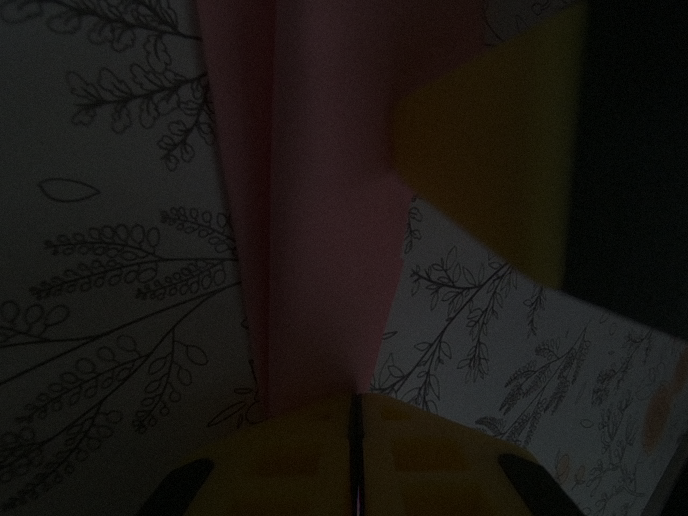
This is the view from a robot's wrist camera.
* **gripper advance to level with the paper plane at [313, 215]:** 0.6 cm
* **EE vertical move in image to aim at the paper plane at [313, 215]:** Up
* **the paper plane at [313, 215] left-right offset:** 0.8 cm left
